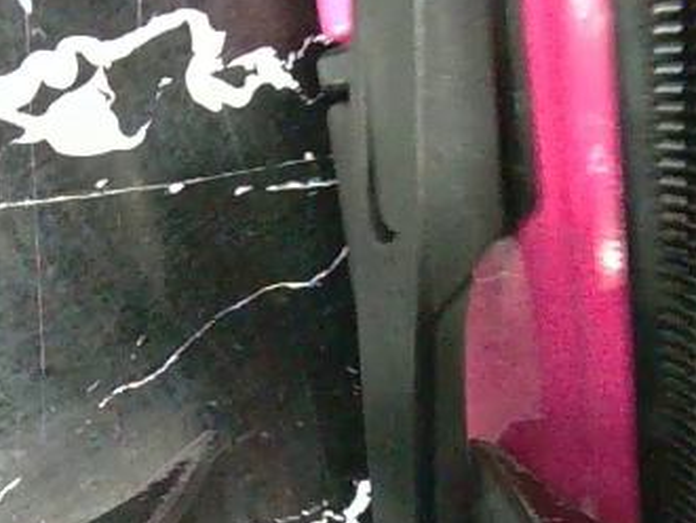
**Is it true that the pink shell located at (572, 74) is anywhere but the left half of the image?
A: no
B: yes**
B

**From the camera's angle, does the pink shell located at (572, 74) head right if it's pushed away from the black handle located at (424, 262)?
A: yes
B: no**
A

